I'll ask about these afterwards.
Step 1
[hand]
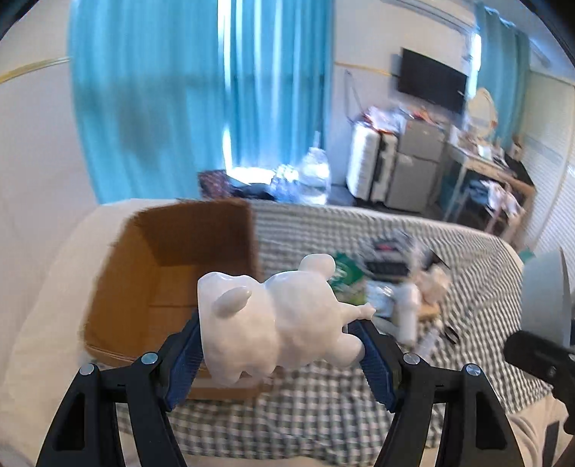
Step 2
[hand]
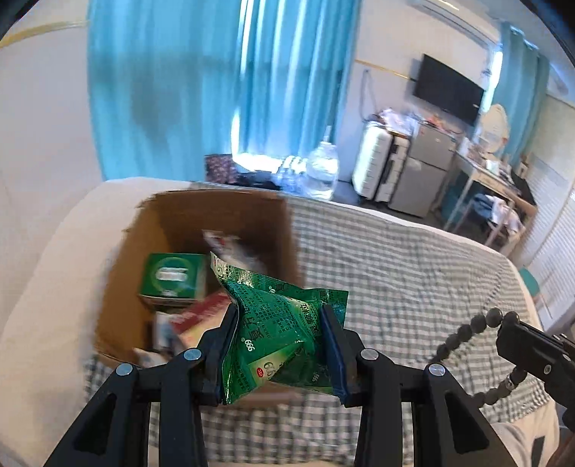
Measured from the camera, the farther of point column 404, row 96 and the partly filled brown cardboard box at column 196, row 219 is point column 404, row 96.
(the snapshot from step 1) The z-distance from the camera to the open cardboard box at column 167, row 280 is 40.4 cm.
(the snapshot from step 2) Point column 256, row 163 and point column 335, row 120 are 77.7 cm apart.
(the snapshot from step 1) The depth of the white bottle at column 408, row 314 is 33.6 cm.
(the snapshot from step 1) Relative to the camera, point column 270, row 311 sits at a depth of 8.6 cm.
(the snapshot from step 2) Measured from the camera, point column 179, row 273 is 29.6 cm away.
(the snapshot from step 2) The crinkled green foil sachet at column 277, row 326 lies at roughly 9.7 cm from the camera.
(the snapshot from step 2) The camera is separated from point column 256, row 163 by 197.5 cm.
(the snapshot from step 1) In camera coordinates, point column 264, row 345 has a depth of 8.0 cm.
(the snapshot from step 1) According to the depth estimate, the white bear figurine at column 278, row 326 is 8.4 cm from the camera.
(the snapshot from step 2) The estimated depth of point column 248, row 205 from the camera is 35.2 cm.
